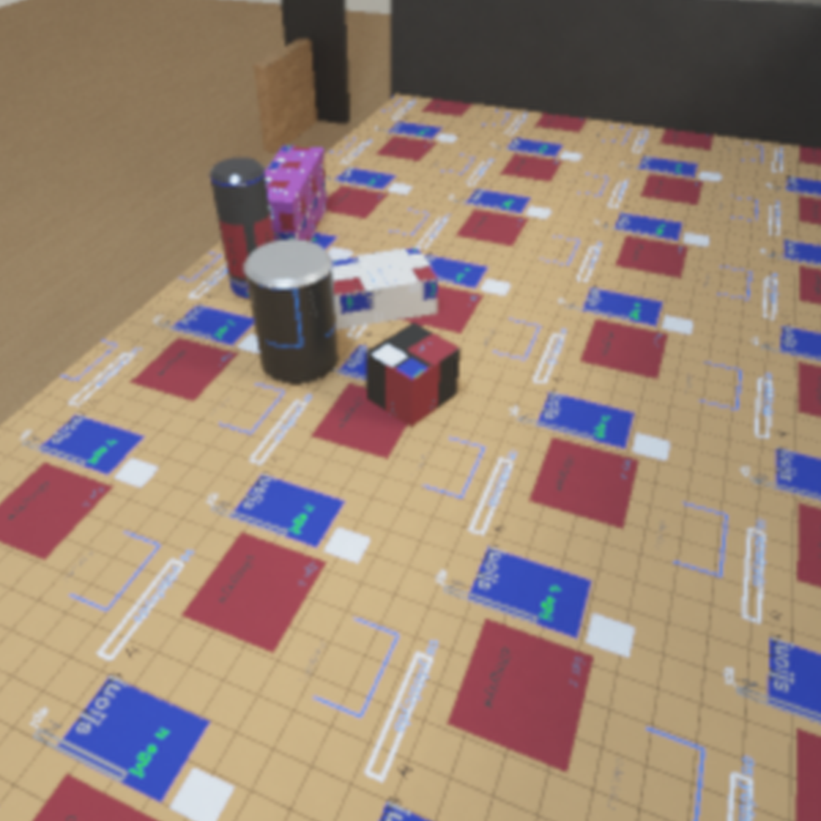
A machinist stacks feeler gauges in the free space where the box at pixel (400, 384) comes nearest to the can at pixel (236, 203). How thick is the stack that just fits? ~19.2 centimetres
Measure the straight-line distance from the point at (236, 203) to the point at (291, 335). ~16.3 centimetres
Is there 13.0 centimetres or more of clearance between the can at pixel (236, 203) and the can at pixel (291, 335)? No
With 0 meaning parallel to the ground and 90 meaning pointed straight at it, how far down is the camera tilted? ~42 deg
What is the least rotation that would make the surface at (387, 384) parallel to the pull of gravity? ~1 deg
